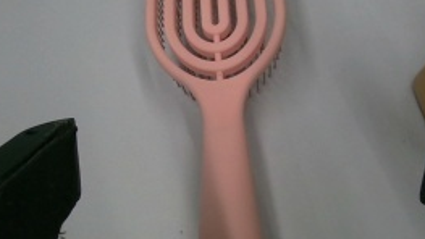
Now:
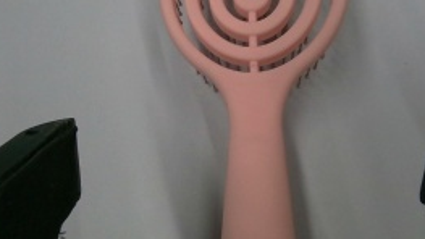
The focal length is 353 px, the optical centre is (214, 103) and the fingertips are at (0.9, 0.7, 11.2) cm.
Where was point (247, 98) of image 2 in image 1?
[216, 101]
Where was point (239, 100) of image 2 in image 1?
[210, 103]
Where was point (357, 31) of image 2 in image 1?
[304, 45]
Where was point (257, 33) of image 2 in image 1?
[221, 50]
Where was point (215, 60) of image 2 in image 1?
[191, 73]
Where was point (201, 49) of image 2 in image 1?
[180, 66]
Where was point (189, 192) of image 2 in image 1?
[173, 180]
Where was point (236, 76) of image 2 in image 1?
[207, 84]
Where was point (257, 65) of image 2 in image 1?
[222, 74]
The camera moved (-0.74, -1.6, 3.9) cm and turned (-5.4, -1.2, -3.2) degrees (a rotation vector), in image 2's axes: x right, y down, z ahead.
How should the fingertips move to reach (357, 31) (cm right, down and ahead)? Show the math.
Match in image 1: (304, 45)
Lens distortion: small
Corrected for the turn = (304, 45) rotated by (5.4, 1.2, 3.2) degrees = (318, 15)
Parallax in x = 318 - 357 = -39 px
Pixels from centre = 318 - 214 = 104 px
Depth = (focal length · move right - pixels from centre · move ahead) / parallax = (353 · (-0.74) - 104 · 3.9) / (-39) = (-261.22 - 405.6) / (-39) = -666.82 / (-39) = 17.1 cm
Right of the camera = (x - centre x) · depth / focal length = (357 - 214) · 17.1 / 353 = 6.9 cm
Down from the camera = (y - centre y) · depth / focal length = (31 - 103) · 17.1 / 353 = -3.5 cm
Offset = (right, down, depth) - fingertips = (6.9, -3.5, 17.1) - (0.9, 0.7, 11.2) = (6.0, -4.2, 5.9) cm
Between the fingers? no
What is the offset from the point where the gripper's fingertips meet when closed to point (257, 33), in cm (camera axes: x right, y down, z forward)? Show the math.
Match in image 1: (221, 50)
Lens distortion: small
Corrected for the turn = (221, 50) rotated by (5.4, 1.2, 3.2) degrees = (233, 16)
Parallax in x = 233 - 257 = -24 px
Pixels from centre = 233 - 214 = 19 px
Depth = (focal length · move right - pixels from centre · move ahead) / parallax = (353 · (-0.74) - 19 · 3.9) / (-24) = (-261.22 - 74.1) / (-24) = -335.32 / (-24) = 14.0 cm
Right of the camera = (x - centre x) · depth / focal length = (257 - 214) · 14.0 / 353 = 1.7 cm
Down from the camera = (y - centre y) · depth / focal length = (33 - 103) · 14.0 / 353 = -2.8 cm
Offset = (right, down, depth) - fingertips = (1.7, -2.8, 14.0) - (0.9, 0.7, 11.2) = (0.8, -3.5, 2.8) cm
Between the fingers? no
